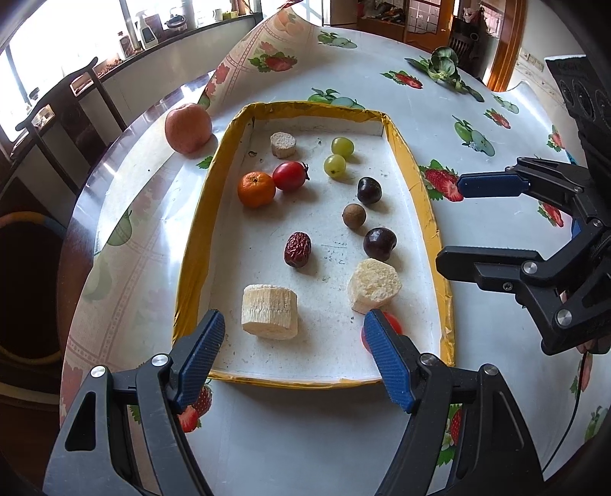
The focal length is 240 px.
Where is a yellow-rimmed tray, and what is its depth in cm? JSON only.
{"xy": [195, 229], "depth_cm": 16.5}
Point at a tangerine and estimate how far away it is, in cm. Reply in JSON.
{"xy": [256, 189], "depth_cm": 20.4}
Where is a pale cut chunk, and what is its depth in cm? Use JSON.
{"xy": [269, 312], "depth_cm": 14.2}
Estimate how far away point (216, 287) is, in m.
0.187
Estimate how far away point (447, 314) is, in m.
0.136
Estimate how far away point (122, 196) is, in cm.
30.6
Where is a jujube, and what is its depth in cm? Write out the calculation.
Pixel: (297, 249)
Edges: (292, 266), (303, 232)
Size in the image = sqrt((303 - 292)^2 + (266 - 232)^2) = 36 px
Real size ≈ 2.9 cm
Distance from the camera = focal length * real size / size in the image = 240 * 2.9 / 36 = 19.3 cm
